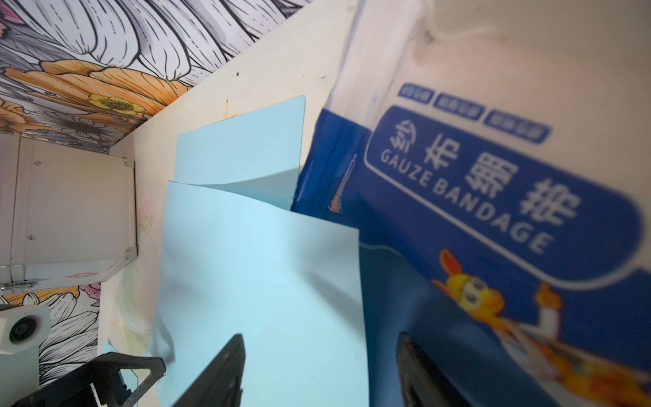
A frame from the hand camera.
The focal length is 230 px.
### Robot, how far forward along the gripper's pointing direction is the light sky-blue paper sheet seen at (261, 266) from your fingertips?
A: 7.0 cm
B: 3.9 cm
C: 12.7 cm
A

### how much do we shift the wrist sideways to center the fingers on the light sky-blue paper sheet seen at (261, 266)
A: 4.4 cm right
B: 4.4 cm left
B

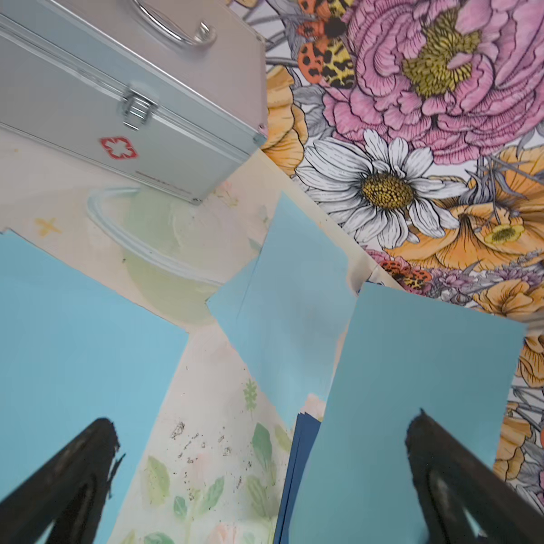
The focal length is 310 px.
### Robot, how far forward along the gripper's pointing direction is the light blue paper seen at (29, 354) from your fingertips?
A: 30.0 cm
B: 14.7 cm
B

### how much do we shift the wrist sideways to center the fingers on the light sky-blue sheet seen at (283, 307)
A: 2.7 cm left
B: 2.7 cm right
B

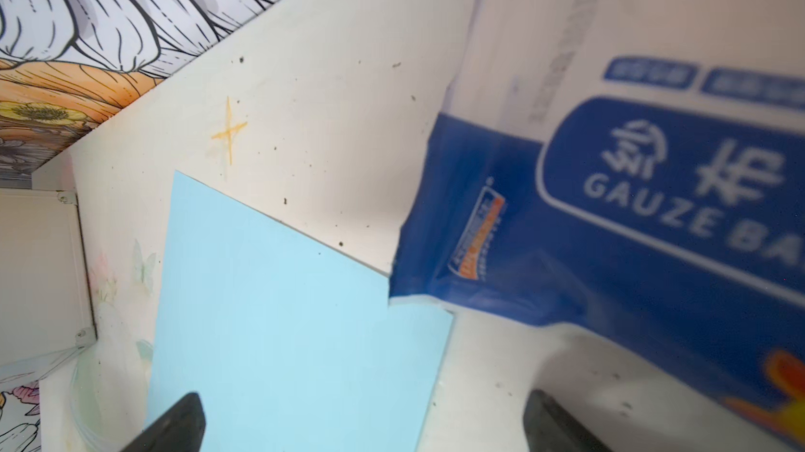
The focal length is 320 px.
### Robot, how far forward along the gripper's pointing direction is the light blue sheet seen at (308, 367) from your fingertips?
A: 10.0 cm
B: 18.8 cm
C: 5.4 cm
C

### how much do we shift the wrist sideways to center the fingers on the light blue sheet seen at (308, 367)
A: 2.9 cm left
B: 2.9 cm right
A

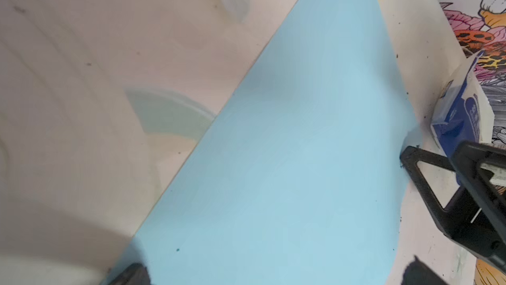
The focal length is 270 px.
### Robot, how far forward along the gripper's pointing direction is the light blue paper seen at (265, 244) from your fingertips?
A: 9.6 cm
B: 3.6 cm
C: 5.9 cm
B

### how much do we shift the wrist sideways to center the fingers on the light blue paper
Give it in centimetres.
0.8 cm left

